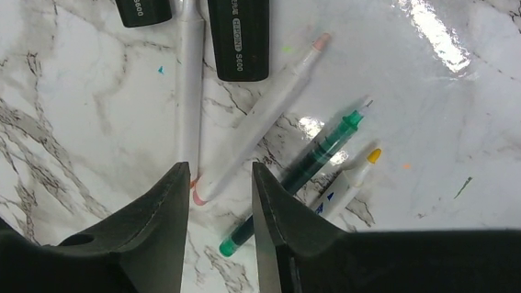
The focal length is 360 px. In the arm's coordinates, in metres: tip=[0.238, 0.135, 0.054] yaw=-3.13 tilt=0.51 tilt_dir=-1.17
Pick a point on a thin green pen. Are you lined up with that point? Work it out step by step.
Thin green pen: at (309, 166)
Going straight down, the gripper lands at: (239, 131)
Offset right in the image ≈ 0.037 m
Offset up in the image ≈ -0.012 m
Image right, in the arm's axes = (cos(yaw), sin(yaw)) = (cos(-3.13), sin(-3.13)) = (-1.000, -0.012)
Image up, in the arm's axes = (-sin(yaw), cos(yaw)) = (0.012, -1.000)
Move = offset right · image right + offset up · image up = 0.037 · (-1.000, -0.012) + (-0.012) · (0.012, -1.000) = (-0.037, 0.012) m
Target = tip + move = (0.238, 0.135) + (-0.037, 0.012) = (0.201, 0.147) m
Distance to move = √((-0.037)² + 0.012²) = 0.039 m
Lined up (within 0.02 m)? 0.039 ≥ 0.02, so no
